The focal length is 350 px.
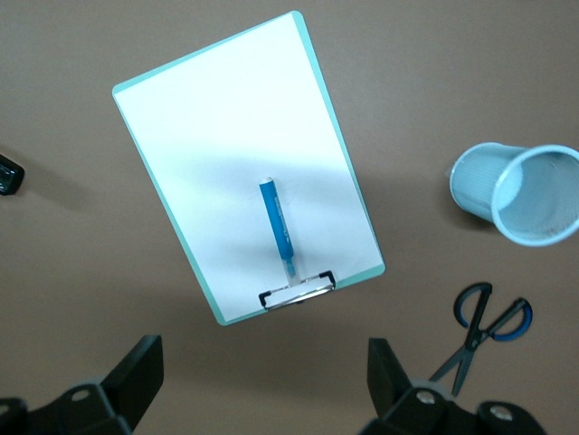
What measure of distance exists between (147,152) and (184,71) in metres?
0.10

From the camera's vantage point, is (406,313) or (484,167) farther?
(406,313)

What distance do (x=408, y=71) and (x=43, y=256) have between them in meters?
0.48

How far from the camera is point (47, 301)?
1.474 feet

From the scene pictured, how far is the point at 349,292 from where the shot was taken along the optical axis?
43.6cm

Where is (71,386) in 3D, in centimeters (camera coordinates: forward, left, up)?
(48.0, 30.6, -23.2)

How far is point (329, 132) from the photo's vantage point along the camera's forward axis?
15.29 inches

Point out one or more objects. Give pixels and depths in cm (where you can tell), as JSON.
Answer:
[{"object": "light-blue mesh cup", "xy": [519, 192]}, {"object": "blue marker", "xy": [277, 223], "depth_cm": 40.1}, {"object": "white clipboard", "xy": [208, 118], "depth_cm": 38.8}]

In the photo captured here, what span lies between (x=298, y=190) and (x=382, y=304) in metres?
0.18

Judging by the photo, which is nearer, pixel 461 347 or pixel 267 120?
pixel 267 120

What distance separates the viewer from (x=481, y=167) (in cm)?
34.2

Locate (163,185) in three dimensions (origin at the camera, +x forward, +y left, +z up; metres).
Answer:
(0.408, 0.150, 0.039)

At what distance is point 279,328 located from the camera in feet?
1.48

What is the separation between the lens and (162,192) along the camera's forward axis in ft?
1.34

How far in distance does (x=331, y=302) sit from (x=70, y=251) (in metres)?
0.33

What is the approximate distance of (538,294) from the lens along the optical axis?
1.412 ft

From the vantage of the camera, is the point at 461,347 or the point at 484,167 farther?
the point at 461,347

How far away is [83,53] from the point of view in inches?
14.77
